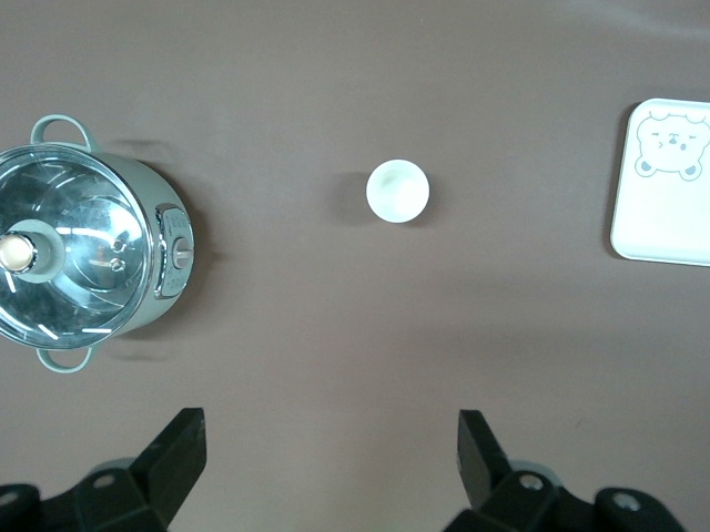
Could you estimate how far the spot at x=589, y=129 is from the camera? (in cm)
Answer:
59.7 centimetres
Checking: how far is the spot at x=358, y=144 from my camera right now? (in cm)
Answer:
60.8 centimetres
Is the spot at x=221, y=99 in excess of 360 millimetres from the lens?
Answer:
yes
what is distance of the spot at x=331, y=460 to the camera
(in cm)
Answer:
66.4 centimetres
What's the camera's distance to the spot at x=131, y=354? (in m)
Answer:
0.652 metres
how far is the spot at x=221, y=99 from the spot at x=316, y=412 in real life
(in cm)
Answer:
48.1 centimetres
